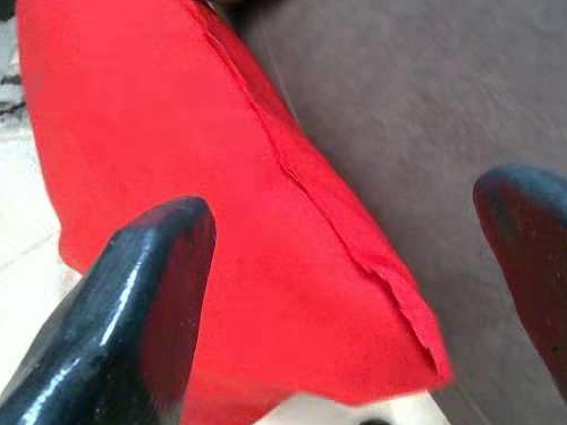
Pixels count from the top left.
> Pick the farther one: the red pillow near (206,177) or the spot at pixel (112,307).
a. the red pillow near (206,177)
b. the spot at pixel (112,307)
a.
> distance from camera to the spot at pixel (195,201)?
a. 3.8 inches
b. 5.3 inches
a.
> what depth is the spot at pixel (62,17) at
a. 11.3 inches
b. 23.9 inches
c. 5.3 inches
a.
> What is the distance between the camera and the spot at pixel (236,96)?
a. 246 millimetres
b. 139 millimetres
a.
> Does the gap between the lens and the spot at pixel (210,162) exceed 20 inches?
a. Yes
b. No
b.
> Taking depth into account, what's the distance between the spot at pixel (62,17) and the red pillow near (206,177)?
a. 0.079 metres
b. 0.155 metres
b.
